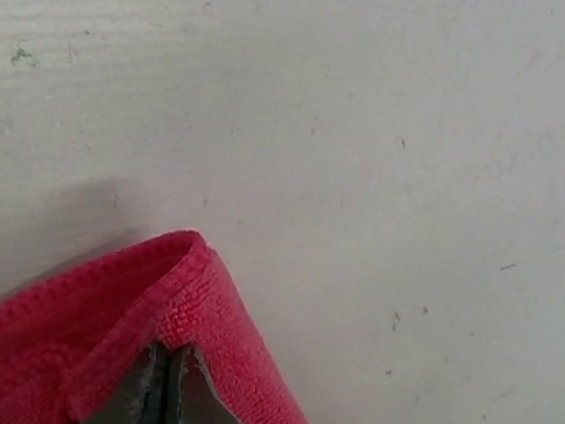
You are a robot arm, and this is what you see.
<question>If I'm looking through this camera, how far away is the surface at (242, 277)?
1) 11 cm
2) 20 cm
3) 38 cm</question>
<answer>2)</answer>
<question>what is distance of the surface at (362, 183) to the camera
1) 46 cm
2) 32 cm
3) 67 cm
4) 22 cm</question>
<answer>4)</answer>
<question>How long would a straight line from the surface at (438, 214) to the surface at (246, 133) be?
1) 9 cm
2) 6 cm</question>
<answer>1)</answer>
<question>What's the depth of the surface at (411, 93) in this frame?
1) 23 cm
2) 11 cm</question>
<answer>1)</answer>
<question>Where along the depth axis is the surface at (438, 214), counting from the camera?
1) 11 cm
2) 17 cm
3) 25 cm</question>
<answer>3)</answer>
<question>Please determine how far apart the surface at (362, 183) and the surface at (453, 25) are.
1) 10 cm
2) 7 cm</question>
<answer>2)</answer>
